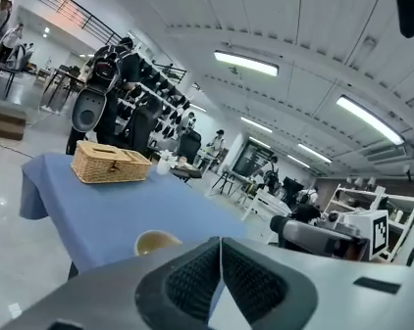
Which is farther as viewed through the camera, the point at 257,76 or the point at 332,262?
the point at 257,76

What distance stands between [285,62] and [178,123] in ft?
8.889

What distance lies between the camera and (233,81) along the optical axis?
3512 mm

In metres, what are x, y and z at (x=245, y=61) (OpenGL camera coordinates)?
(0.598, 1.672, -2.025)

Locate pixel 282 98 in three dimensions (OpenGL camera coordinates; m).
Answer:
(1.758, 1.590, -3.064)

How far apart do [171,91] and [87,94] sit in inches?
83.07

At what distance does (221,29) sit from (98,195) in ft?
9.646

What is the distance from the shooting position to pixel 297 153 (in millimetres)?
4220

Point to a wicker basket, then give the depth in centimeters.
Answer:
[109, 163], 45.8 centimeters

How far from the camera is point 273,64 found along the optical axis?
182.7 centimetres

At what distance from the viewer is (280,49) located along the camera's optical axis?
1629mm

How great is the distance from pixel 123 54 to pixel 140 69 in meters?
1.151

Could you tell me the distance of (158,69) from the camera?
2480 millimetres

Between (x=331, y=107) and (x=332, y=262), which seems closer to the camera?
(x=332, y=262)

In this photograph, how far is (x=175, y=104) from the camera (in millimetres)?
3350

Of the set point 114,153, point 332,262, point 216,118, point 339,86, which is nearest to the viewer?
point 332,262

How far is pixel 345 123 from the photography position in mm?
2267

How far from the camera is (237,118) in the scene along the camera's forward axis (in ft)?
15.178
